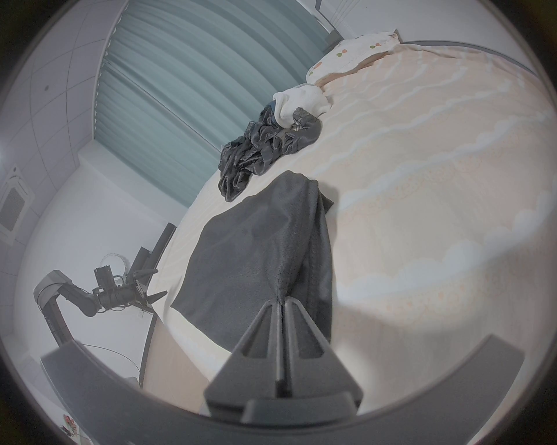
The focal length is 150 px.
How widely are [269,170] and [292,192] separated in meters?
0.206

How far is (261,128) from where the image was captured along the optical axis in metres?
0.367

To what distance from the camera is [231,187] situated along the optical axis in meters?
0.393

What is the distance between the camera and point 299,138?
0.269 m

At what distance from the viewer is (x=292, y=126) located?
355 mm

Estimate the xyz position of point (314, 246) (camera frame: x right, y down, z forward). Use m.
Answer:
(0.030, 0.019, 0.124)

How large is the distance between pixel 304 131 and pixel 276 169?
0.094 metres

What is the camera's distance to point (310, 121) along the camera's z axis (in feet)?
0.885

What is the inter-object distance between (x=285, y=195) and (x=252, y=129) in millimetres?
347

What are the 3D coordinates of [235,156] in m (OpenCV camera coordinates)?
(-0.117, -0.184, 0.385)

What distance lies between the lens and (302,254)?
118 millimetres

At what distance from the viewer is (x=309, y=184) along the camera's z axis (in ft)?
0.489

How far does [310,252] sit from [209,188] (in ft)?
2.599

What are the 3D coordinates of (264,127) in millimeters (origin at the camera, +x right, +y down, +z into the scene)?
(-37, -261, 365)

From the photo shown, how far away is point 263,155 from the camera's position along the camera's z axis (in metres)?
0.333

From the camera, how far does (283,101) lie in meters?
0.327

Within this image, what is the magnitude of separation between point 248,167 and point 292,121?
0.171 meters
